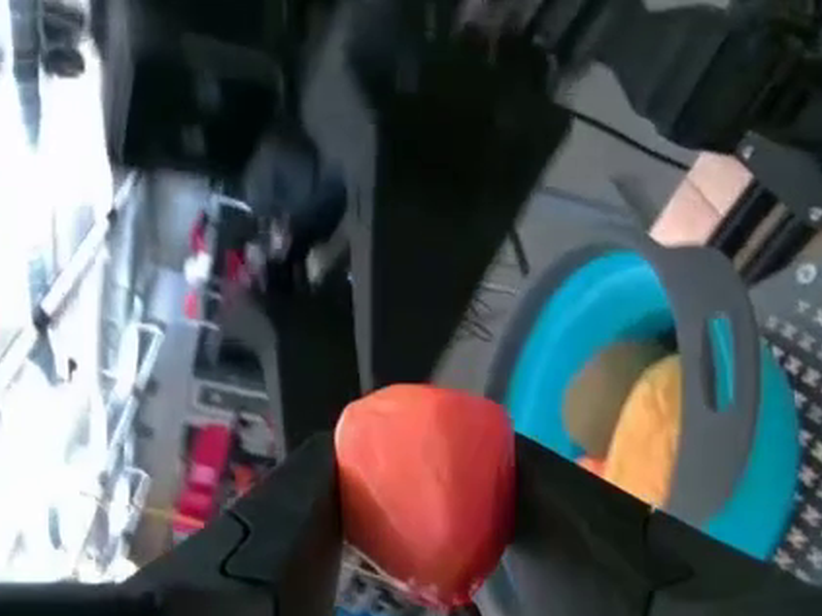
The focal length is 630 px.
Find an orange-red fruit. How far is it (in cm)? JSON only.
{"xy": [424, 482], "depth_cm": 8.3}
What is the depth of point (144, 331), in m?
4.608
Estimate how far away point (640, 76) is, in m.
0.408
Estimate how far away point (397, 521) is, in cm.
8.4
